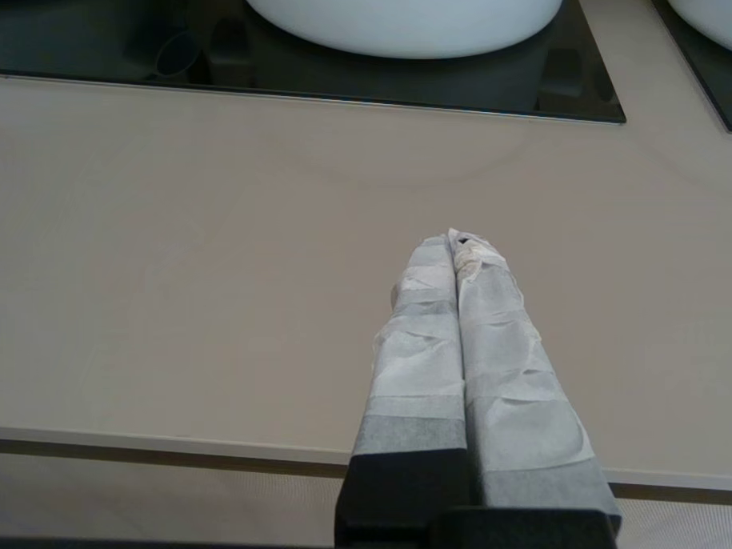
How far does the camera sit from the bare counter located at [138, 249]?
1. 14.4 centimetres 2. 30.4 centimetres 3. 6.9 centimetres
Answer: 2
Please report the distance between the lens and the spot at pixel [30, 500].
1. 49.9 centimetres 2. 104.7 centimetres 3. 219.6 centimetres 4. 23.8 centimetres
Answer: 4
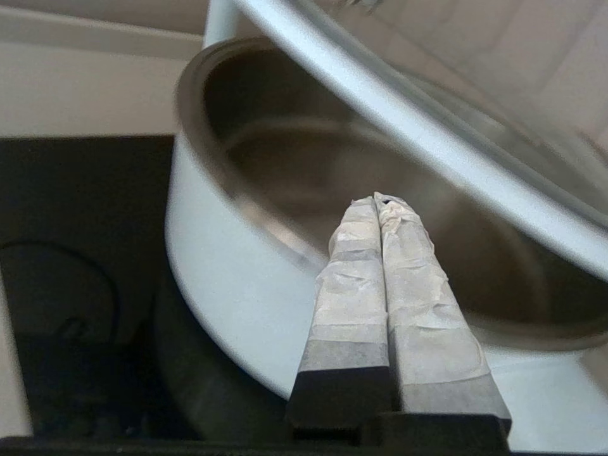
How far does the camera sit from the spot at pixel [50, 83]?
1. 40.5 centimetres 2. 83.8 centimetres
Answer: 1
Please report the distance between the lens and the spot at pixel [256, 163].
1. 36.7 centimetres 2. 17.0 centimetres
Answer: 1
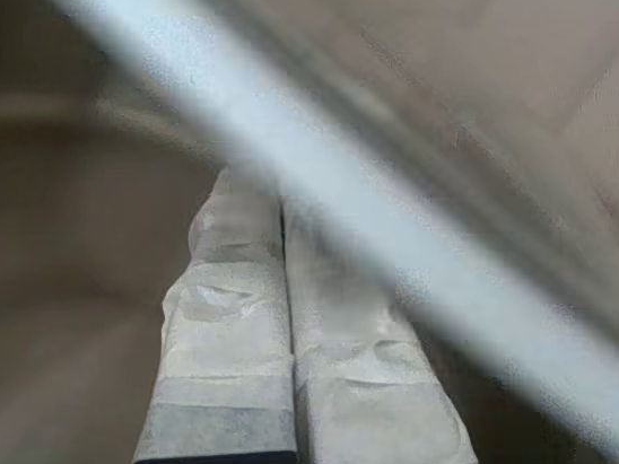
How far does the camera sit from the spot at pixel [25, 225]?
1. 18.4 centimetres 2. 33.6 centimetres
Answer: 2
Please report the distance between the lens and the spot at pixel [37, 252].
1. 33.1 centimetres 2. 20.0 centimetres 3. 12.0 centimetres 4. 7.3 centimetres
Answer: 1
